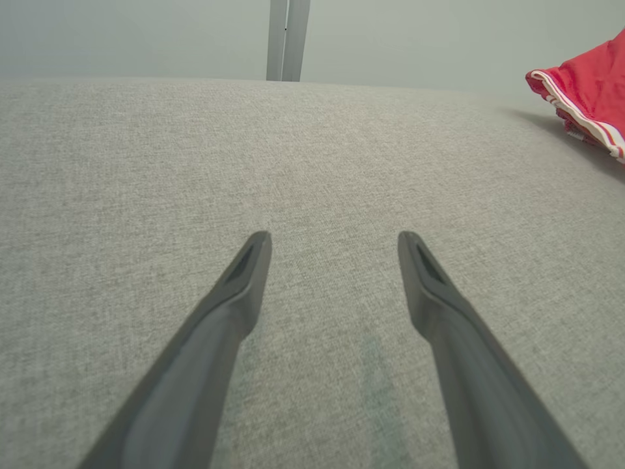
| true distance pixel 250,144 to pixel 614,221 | 10.8 inches |
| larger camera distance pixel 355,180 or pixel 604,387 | pixel 355,180 |
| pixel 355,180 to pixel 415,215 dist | 1.7 inches |
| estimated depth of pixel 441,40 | 28.0 inches |
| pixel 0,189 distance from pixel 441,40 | 33.2 inches |
